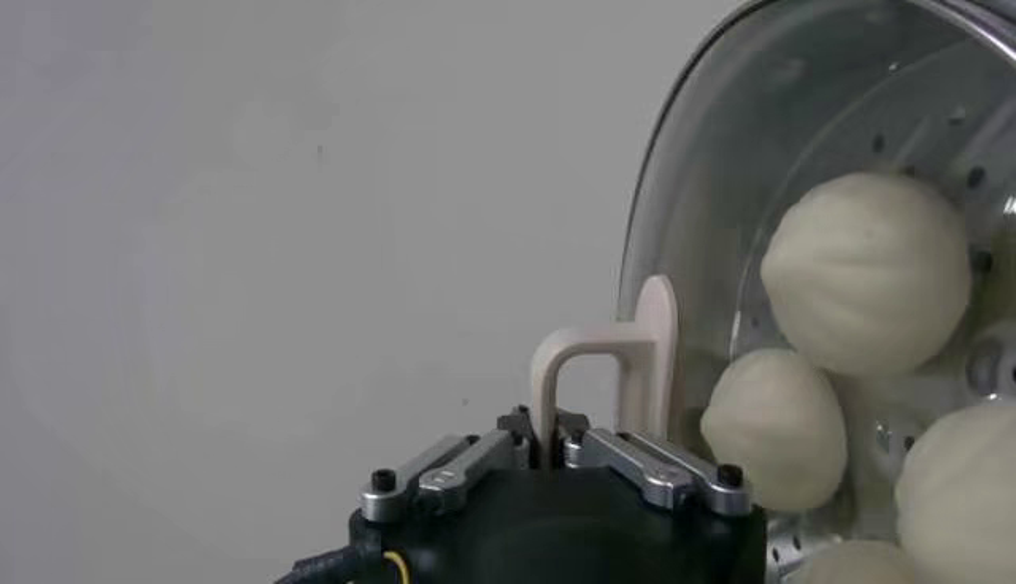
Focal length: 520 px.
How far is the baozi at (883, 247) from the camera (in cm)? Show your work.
True size ≈ 7.5 cm
Edges: (816, 366), (921, 183)
Apparent size = √((921 - 816)² + (366 - 183)²) = 211 px
Distance = focal length × true size / apparent size = 520 × 7.5 / 211 = 18.5 cm
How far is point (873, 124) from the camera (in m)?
0.213
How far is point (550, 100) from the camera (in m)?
0.477
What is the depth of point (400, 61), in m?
0.467
